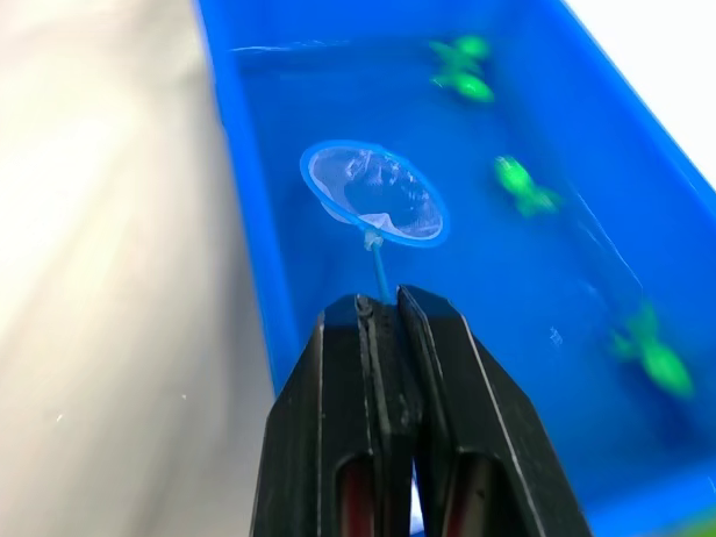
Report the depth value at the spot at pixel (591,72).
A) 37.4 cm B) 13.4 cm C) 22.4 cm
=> C
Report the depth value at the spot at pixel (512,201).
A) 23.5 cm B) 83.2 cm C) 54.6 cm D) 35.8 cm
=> A
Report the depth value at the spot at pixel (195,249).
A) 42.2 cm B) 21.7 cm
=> B
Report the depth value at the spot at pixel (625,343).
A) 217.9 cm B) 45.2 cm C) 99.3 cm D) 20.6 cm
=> D
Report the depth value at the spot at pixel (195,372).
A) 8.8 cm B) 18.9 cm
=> B
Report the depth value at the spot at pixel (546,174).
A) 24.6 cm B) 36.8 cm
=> A
